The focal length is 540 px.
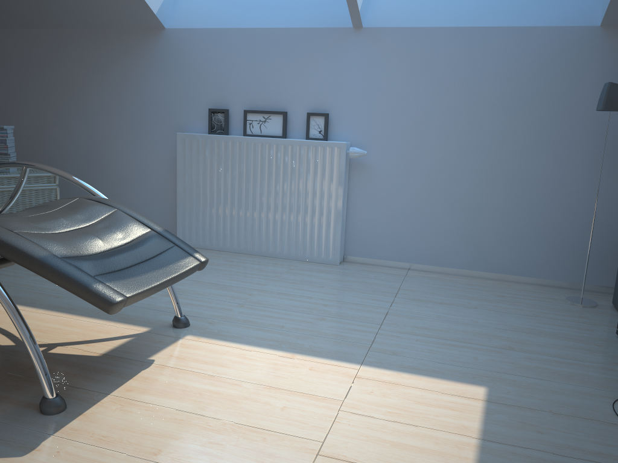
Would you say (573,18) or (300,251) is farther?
(300,251)

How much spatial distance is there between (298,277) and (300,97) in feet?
3.93

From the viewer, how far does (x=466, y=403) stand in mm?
1806

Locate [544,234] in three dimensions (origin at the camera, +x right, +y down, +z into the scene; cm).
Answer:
(141, 2, 321)

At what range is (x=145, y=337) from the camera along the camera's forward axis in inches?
87.3

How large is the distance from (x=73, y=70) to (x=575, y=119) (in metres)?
3.45

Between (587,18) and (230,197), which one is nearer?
(587,18)

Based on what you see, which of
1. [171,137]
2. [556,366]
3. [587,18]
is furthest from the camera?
[171,137]

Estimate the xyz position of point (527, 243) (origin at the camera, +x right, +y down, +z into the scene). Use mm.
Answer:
(1325, 71, 3251)

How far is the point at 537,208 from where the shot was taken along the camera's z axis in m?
3.20

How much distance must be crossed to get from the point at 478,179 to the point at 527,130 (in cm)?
39

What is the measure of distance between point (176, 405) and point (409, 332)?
3.70ft

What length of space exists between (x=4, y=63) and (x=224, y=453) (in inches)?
154

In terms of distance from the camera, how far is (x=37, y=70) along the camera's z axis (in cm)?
407

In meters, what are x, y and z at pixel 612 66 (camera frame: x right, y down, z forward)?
(1.68, -0.92, 2.96)

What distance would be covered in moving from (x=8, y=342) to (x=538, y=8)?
10.4 ft

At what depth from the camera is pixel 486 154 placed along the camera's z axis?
3.23m

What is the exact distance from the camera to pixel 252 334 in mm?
2308

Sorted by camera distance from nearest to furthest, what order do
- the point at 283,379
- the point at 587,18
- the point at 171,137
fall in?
1. the point at 283,379
2. the point at 587,18
3. the point at 171,137

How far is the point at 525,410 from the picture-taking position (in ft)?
5.84

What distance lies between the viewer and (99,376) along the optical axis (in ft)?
6.14

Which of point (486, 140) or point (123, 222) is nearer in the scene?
point (123, 222)

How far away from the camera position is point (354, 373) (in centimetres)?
199
